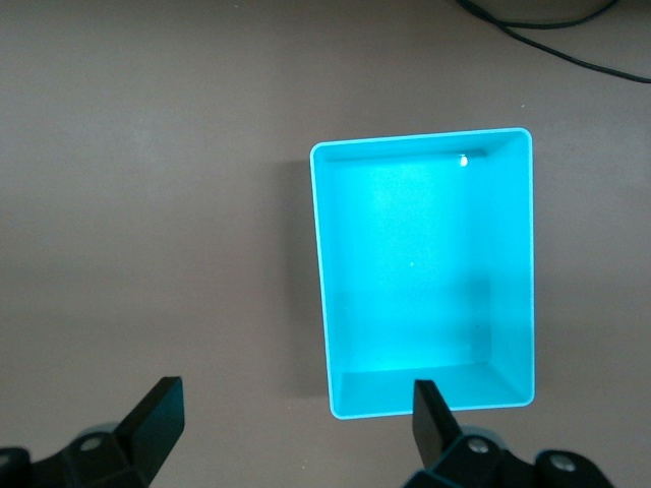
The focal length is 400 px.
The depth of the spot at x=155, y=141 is 519 millimetres.
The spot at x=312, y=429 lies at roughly 563 millimetres from the camera.
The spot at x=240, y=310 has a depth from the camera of 544 millimetres.
